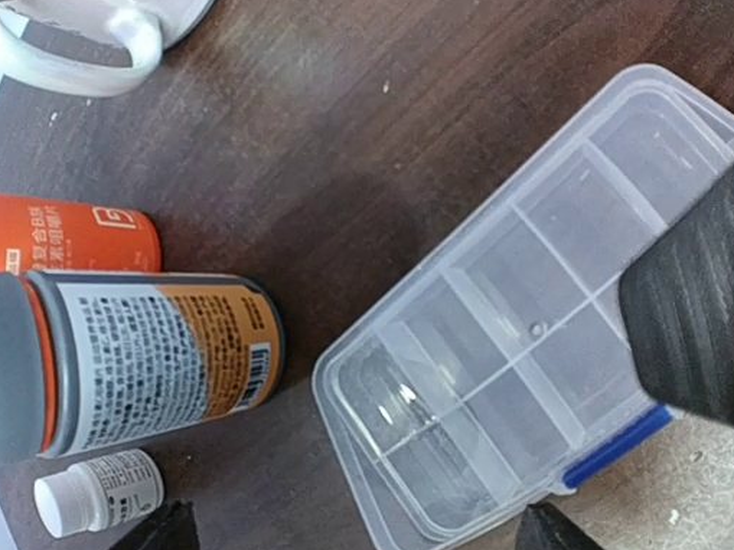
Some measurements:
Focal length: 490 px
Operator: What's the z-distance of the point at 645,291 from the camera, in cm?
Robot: 4.4 centimeters
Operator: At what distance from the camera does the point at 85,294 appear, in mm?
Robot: 111 millimeters
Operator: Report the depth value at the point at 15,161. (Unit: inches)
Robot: 12.6 inches
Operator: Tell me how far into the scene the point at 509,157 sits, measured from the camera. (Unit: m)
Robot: 0.136 meters
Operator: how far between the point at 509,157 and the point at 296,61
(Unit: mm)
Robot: 93 millimeters
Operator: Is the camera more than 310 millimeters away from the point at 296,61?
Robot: No
